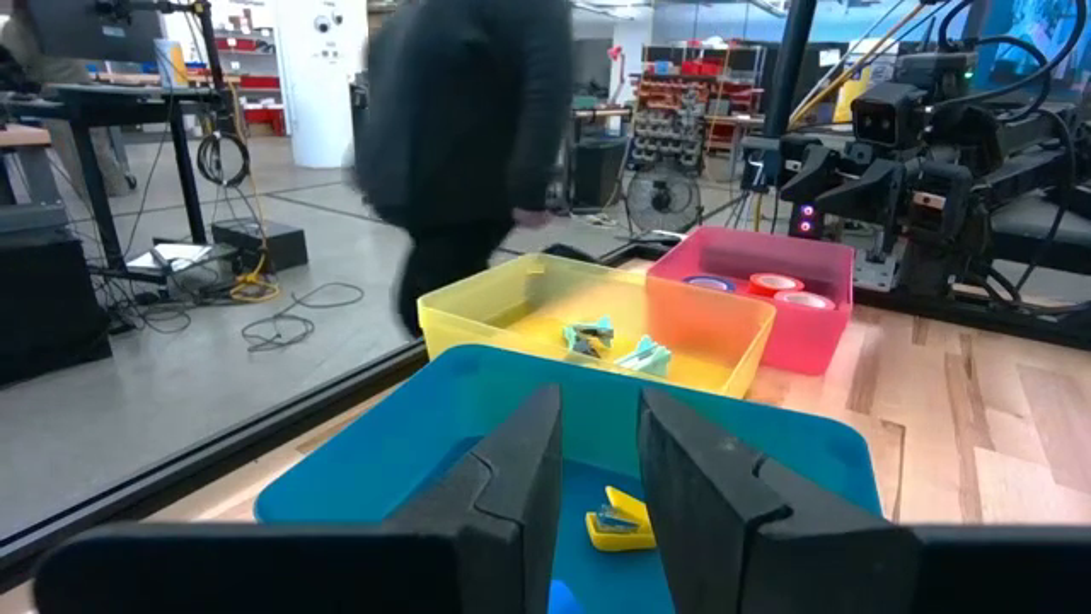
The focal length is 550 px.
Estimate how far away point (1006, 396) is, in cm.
52.0
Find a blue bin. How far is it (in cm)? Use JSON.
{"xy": [406, 440], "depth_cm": 33.5}
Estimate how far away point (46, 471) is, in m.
1.75
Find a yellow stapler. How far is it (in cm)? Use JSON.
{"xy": [619, 526], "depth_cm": 31.6}
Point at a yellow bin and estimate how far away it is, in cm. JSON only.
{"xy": [508, 307], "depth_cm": 56.2}
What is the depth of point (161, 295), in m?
3.10
